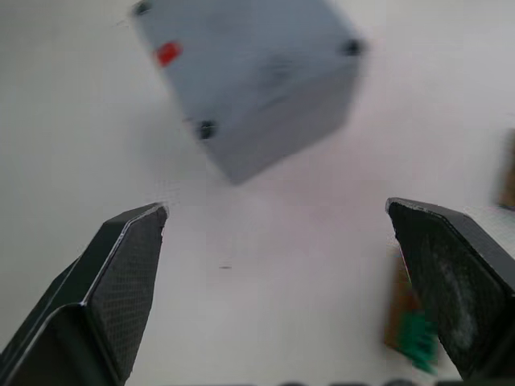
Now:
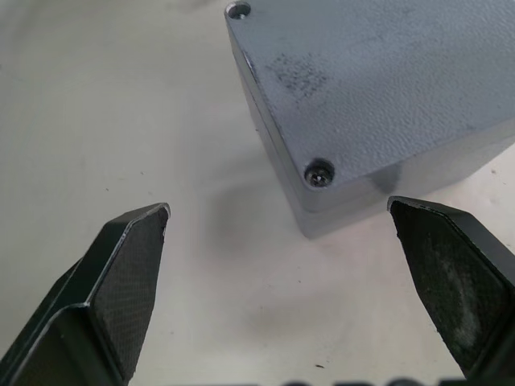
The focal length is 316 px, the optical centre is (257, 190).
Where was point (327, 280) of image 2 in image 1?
[224, 212]
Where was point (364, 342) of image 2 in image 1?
[257, 245]
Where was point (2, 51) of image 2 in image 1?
out of view
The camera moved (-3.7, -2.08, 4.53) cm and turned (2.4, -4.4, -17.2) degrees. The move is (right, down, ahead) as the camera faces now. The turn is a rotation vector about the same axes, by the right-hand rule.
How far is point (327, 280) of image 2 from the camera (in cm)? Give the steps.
Same point in image 1: (224, 212)
Lens distortion: small
With the camera's turn undone = (224, 212) rotated by (-2.4, 4.4, 17.2) degrees = (241, 218)
Shift in x = 241 - 327 = -86 px
Pixels from centre = 241 - 257 = -16 px
Depth = (focal length * move right - pixels from centre * move ahead) / shift = (316 * (-3.7) - (-16) * 4.53) / (-86) = (-1169.2 - (-72.48)) / (-86) = -1096.72 / (-86) = 12.8 cm
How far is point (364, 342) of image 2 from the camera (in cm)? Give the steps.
Same point in image 1: (257, 245)
Lens distortion: small
With the camera's turn undone = (257, 245) rotated by (-2.4, 4.4, 17.2) degrees = (263, 260)
Shift in x = 263 - 364 = -101 px
Pixels from centre = 263 - 257 = 6 px
Depth = (focal length * move right - pixels from centre * move ahead) / shift = (316 * (-3.7) - 6 * 4.53) / (-101) = (-1169.2 - 27.18) / (-101) = -1196.38 / (-101) = 11.8 cm
